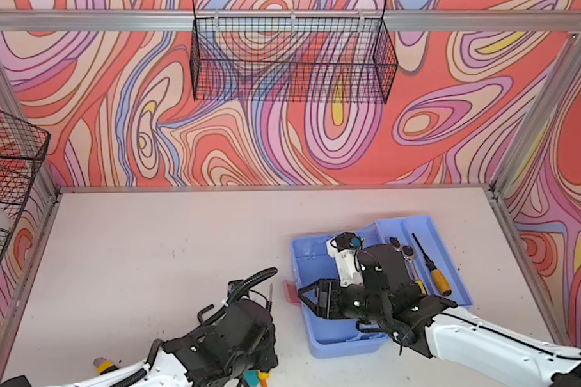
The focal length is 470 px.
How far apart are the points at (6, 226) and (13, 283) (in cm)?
40.5
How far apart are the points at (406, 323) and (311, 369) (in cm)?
32.5
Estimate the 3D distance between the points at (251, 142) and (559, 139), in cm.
70.7
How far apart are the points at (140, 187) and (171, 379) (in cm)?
79.0
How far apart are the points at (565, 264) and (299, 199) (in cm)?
62.7
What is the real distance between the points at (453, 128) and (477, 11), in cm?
28.9
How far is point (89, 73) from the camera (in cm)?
102.3
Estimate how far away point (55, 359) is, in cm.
92.4
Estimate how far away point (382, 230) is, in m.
0.997
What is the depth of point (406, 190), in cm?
127.4
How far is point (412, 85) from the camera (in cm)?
105.3
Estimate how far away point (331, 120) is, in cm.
113.2
